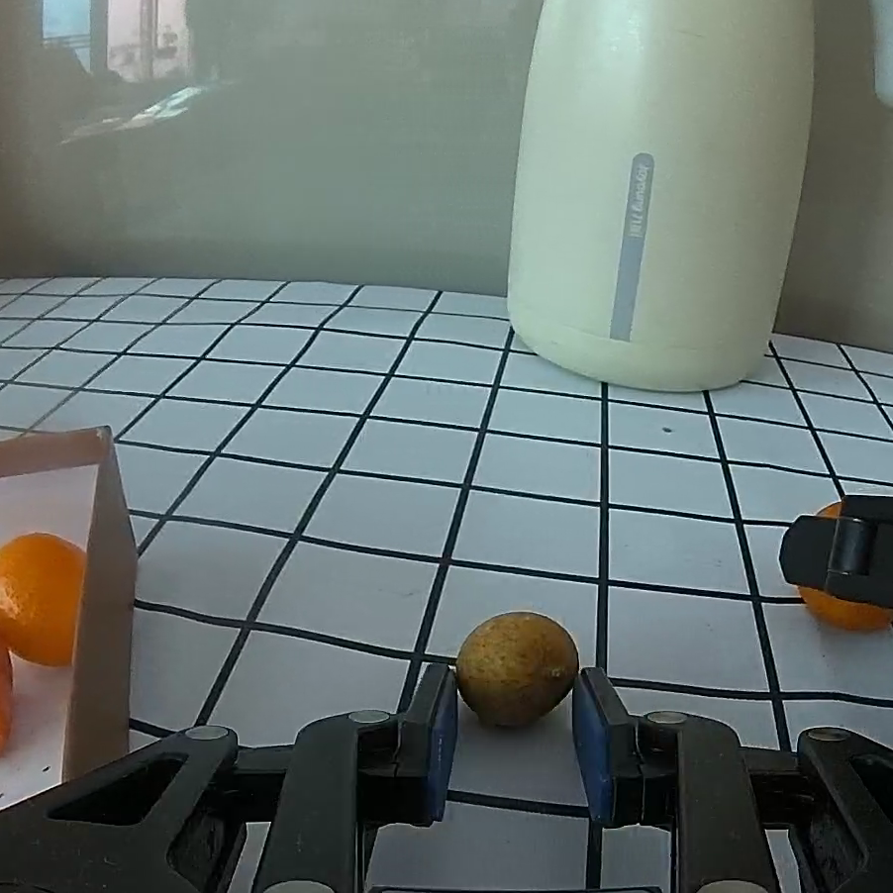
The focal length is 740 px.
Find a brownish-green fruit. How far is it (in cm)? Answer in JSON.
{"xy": [518, 668], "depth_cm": 14.4}
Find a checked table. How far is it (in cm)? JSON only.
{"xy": [340, 458], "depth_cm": 25.8}
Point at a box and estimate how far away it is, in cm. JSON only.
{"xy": [107, 577], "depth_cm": 15.8}
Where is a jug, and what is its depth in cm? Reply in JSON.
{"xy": [666, 122], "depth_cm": 25.5}
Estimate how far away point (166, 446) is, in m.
0.258
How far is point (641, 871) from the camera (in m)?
0.139
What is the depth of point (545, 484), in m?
0.256
